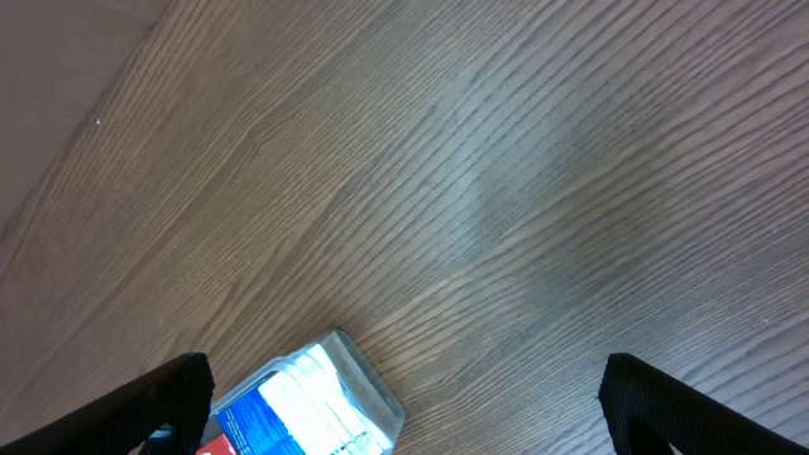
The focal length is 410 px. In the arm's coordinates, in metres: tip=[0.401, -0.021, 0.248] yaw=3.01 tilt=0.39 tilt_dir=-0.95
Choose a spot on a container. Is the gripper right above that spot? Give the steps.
Container: pixel (312, 406)
Where the gripper would land: (487, 225)
Gap right in the image ≈ -0.142 m
Gap up in the image ≈ -0.161 m
Image right, in the arm's axes = (cos(yaw), sin(yaw)) = (cos(3.01), sin(3.01)) = (-0.991, 0.131)
Image up, in the arm's axes = (-sin(yaw), cos(yaw)) = (-0.131, -0.991)
Move = gap right × image right + gap up × image up = -0.142 × (-0.991, 0.131) + (-0.161) × (-0.131, -0.991) = (0.162, 0.141) m
Goal = tip + move = (0.401, -0.021) + (0.162, 0.141) = (0.563, 0.120) m
Distance to move = √(0.162² + 0.141²) = 0.215 m
Lined up (within 0.02 m)? 0.215 ≥ 0.02, so no
